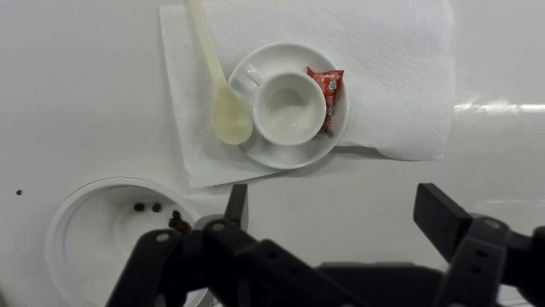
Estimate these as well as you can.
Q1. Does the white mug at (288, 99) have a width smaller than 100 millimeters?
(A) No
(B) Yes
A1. (B) Yes

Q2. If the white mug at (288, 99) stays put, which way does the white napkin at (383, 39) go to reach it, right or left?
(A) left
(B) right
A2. (A) left

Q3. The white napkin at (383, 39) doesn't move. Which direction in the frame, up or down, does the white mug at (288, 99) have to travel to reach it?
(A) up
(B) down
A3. (A) up

